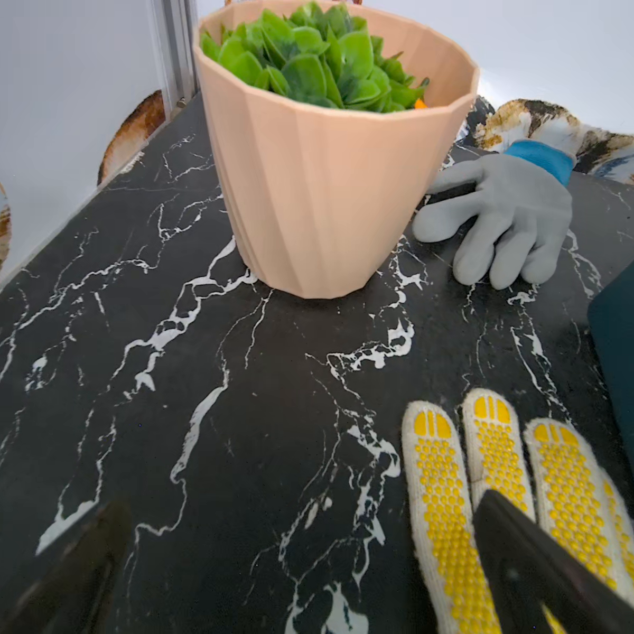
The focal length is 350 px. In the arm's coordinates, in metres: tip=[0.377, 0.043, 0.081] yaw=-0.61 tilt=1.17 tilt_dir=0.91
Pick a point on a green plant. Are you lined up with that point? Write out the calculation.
Green plant: pixel (308, 56)
Going straight down, the gripper lands at: (286, 552)
Offset right in the image ≈ -0.006 m, ignoring height (the point only appears right of the landing spot because of the viewpoint)
Offset up in the image ≈ 0.136 m
Image right, in the arm's axes = (cos(yaw), sin(yaw)) = (cos(-0.61), sin(-0.61)) = (0.820, -0.573)
Image up, in the arm's axes = (-sin(yaw), cos(yaw)) = (0.573, 0.820)
Move = offset right × image right + offset up × image up = -0.006 × (0.820, -0.573) + 0.136 × (0.573, 0.820) = (0.073, 0.115) m
New position = tip + move = (0.377, 0.043) + (0.073, 0.115) = (0.450, 0.158) m
Distance to move = √(0.073² + 0.115²) = 0.136 m
Lined up (within 0.02 m)? 0.136 ≥ 0.02, so no
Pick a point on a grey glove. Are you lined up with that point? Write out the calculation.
Grey glove: pixel (519, 201)
Going straight down, the gripper lands at: (286, 552)
Offset right in the image ≈ 0.174 m
Offset up in the image ≈ 0.218 m
Image right, in the arm's axes = (cos(yaw), sin(yaw)) = (cos(-0.61), sin(-0.61)) = (0.820, -0.573)
Image up, in the arm's axes = (-sin(yaw), cos(yaw)) = (0.573, 0.820)
Move = offset right × image right + offset up × image up = 0.174 × (0.820, -0.573) + 0.218 × (0.573, 0.820) = (0.268, 0.079) m
New position = tip + move = (0.377, 0.043) + (0.268, 0.079) = (0.645, 0.122) m
Distance to move = √(0.268² + 0.079²) = 0.279 m
Lined up (within 0.02 m)? 0.279 ≥ 0.02, so no
